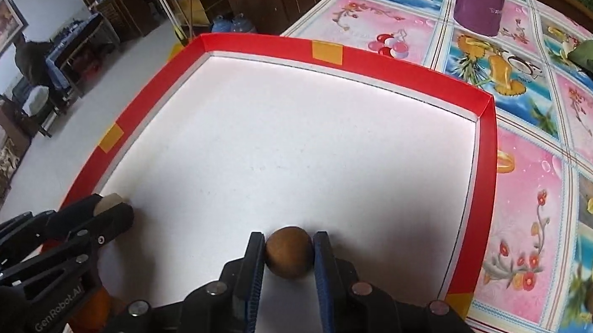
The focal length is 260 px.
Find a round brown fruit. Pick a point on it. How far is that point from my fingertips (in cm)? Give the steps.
Where the fingertips would meet: at (288, 247), depth ≈ 12.9 cm
Round brown fruit: at (290, 254), depth ≈ 11.0 cm
Ahead = object depth - fingertip depth = 11.0 - 12.9 = -1.9 cm
Right of the fingertips ≈ 0.1 cm
Down from the fingertips ≈ -0.2 cm
Distance = sqrt(ahead^2 + right^2 + down^2) = sqrt((-1.9)^2 + 0.1^2 + (-0.2)^2) = 1.9 cm
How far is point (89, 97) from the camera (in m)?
2.204
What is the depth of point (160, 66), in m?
1.939
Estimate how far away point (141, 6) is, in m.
2.426
